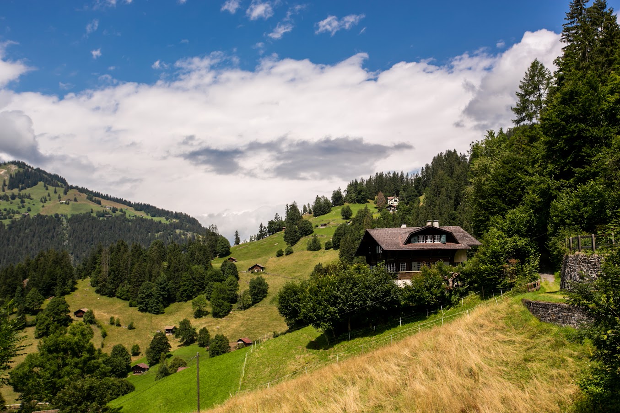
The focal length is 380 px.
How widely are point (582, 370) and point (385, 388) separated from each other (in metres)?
8.81

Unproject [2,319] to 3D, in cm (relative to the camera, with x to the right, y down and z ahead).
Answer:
(-2837, 1047, 3538)

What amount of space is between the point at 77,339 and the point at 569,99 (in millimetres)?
66047

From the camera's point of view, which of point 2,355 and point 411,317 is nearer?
point 2,355

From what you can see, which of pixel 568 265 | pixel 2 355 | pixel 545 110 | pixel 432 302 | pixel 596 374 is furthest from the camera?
pixel 545 110

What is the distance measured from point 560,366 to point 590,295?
6623 mm

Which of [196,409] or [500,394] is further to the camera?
[196,409]

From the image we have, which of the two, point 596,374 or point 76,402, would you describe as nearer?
point 596,374

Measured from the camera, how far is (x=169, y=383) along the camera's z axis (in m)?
53.1

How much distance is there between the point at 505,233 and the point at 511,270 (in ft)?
16.0

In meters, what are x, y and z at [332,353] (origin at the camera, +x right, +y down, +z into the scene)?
(2.42, 15.82, 41.31)

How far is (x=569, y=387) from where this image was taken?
16.0 meters

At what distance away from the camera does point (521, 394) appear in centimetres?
1590

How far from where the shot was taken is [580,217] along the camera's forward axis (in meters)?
31.8

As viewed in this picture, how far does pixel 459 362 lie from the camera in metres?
20.1

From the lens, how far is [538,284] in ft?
101

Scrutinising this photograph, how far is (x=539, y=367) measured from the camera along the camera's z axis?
60.1 feet

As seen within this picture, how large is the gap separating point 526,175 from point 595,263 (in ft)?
87.0

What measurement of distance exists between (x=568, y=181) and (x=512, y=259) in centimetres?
939

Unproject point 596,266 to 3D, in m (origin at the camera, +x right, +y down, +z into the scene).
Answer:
(17.37, 3.66, 23.22)

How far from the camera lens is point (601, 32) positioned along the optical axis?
47.4 metres

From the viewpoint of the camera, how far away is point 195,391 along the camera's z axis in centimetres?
4659

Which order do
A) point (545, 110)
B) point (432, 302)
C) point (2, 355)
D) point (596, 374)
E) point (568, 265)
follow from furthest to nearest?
point (545, 110)
point (432, 302)
point (2, 355)
point (568, 265)
point (596, 374)
